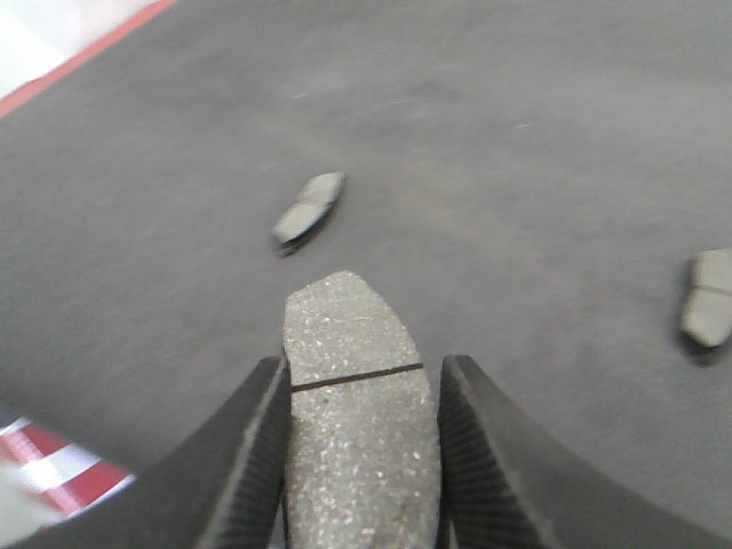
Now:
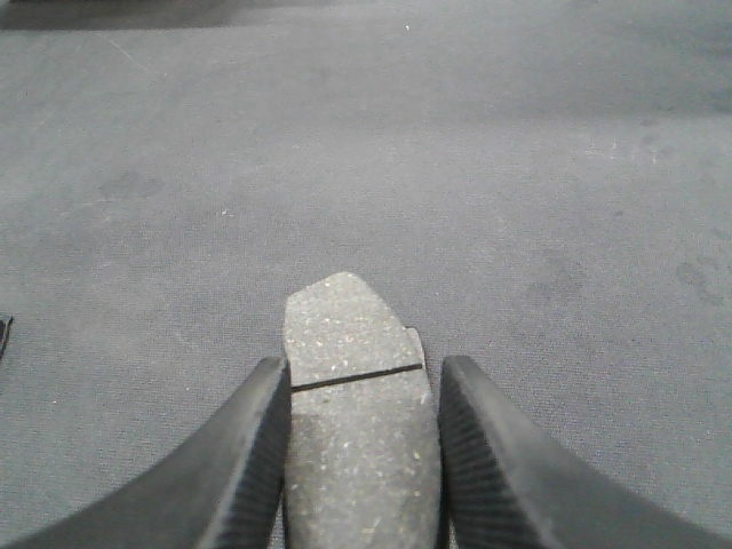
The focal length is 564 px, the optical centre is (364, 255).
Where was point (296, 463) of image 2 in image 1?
moved
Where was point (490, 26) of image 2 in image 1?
out of view
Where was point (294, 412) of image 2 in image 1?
moved
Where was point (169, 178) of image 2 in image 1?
[469, 91]
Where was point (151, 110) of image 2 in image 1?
[448, 33]
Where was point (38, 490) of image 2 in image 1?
hidden
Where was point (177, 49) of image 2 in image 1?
out of view
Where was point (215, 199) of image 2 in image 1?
[513, 114]
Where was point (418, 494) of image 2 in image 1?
moved
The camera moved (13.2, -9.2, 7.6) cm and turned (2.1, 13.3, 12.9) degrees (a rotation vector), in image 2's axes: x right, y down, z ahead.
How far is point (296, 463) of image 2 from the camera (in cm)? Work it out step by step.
Same point in image 1: it moved, so can't triangulate
Depth ≈ 11.2 cm
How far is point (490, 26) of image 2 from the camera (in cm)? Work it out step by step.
Same point in image 1: out of view, so can't triangulate
Depth ≈ 77.8 cm
